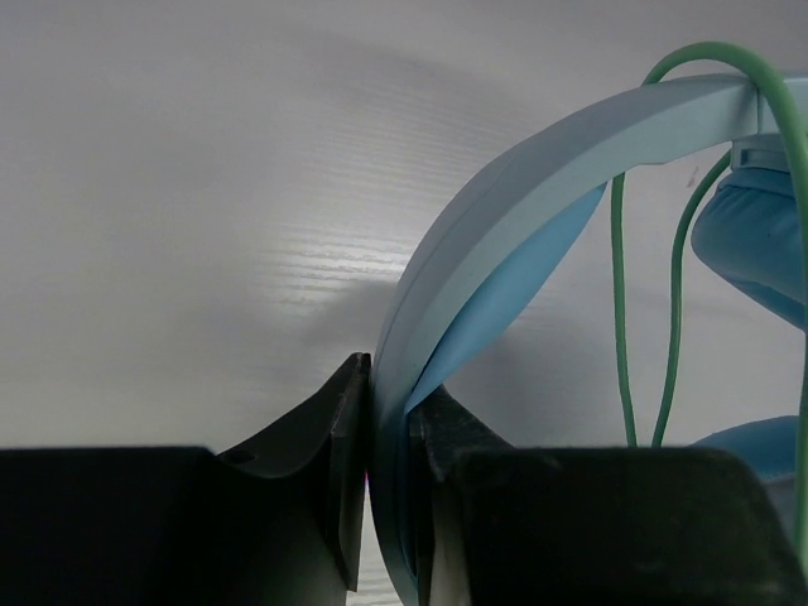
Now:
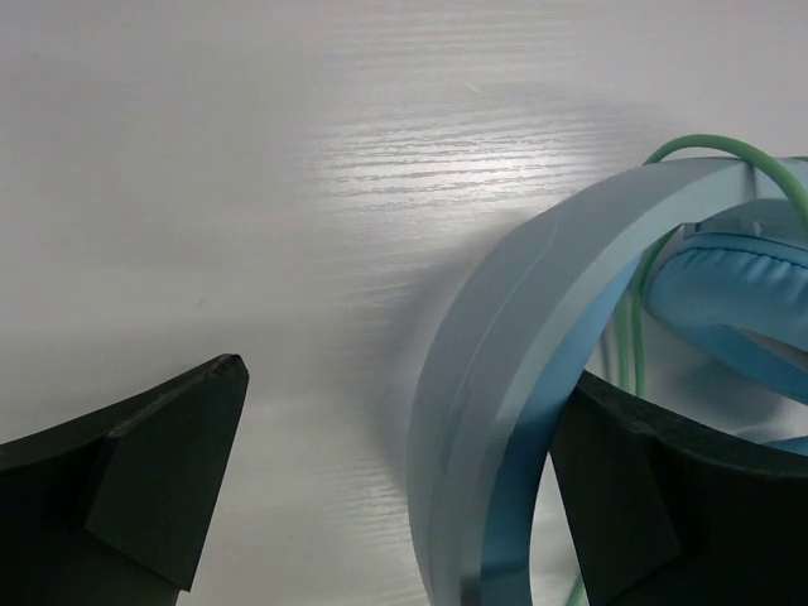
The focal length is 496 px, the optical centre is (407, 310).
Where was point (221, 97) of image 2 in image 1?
[356, 169]
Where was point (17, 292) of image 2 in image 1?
[183, 271]
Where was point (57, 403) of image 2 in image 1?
[190, 362]
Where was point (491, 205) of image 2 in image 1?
hidden
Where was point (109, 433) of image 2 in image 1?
on the gripper
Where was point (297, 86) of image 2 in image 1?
[406, 173]
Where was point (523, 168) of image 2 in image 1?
hidden
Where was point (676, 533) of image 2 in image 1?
on the gripper
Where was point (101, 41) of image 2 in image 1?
[286, 117]
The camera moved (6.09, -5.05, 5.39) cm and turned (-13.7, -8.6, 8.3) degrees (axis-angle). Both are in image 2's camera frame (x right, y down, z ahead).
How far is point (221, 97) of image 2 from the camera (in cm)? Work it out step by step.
In image 1: (356, 169)
Lens distortion: small
Without the rotation = (356, 169) rotated by (13.7, 8.6, -8.3) degrees = (398, 35)
Shift in x = 398 − 221 = 177 px
Pixels from centre = 398 − 407 = -9 px
Depth = (focal length × move right − pixels from centre × move ahead) / shift = (496 × 6.09 − (-9) × 5.39) / 177 = (3020.64 − (-48.51)) / 177 = 3069.15 / 177 = 17.3 cm
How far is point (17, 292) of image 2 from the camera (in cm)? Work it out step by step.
In image 1: (183, 271)
Lens distortion: small
Without the rotation = (183, 271) rotated by (13.7, 8.6, -8.3) degrees = (249, 181)
Shift in x = 249 − 17 = 232 px
Pixels from centre = 249 − 407 = -158 px
Depth = (focal length × move right − pixels from centre × move ahead) / shift = (496 × 6.09 − (-158) × 5.39) / 232 = (3020.64 − (-851.62)) / 232 = 3872.26 / 232 = 16.7 cm
